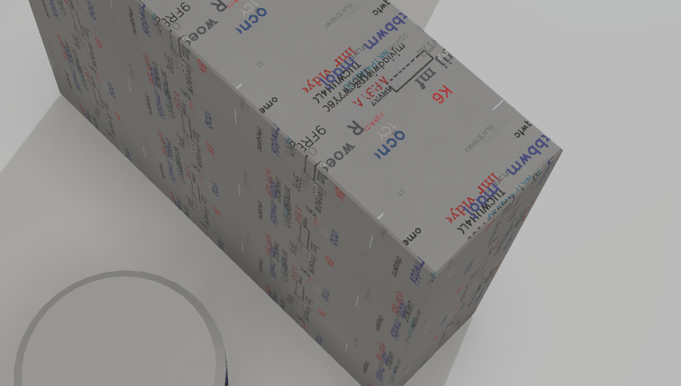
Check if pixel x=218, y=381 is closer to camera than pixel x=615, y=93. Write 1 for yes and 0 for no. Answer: 1
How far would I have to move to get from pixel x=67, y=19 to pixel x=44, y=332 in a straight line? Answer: approx. 12.5 centimetres
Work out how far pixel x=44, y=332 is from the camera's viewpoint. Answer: approx. 47.5 centimetres
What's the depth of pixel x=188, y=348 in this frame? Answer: approx. 47.5 centimetres
